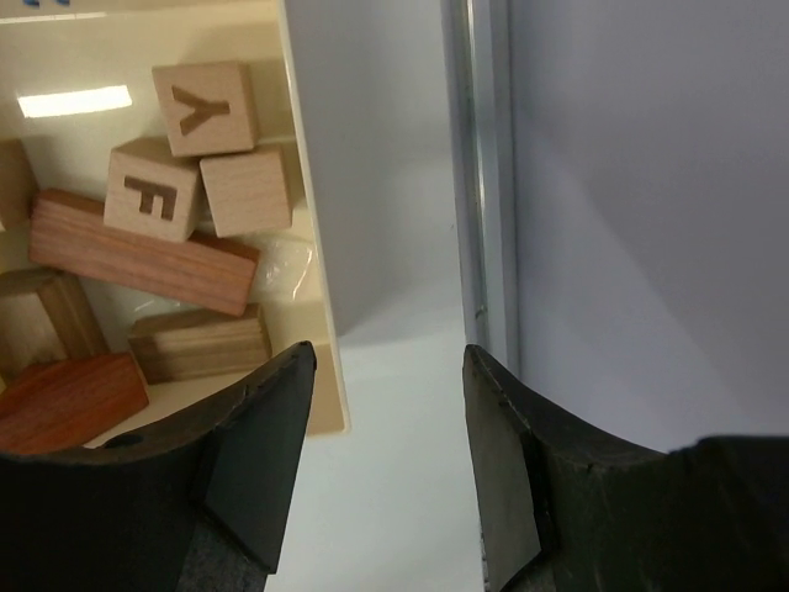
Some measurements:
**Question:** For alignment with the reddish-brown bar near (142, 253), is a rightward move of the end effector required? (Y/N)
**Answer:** N

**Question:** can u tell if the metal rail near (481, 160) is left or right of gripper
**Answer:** Right

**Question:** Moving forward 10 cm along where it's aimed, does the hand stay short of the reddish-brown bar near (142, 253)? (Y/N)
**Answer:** N

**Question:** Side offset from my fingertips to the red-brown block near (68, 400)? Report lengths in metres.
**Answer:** Left 0.128 m

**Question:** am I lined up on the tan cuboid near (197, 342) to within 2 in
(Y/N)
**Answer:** N

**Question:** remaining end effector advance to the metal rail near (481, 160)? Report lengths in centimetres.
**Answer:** 12.2 cm

